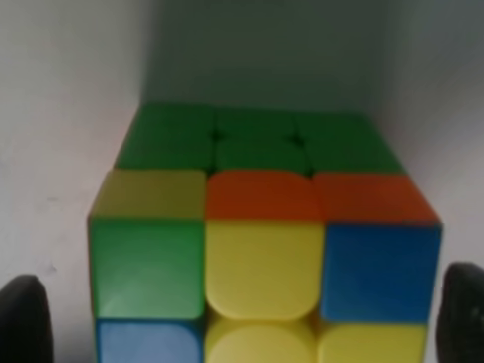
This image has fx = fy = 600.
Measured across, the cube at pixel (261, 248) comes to 0.02 m.
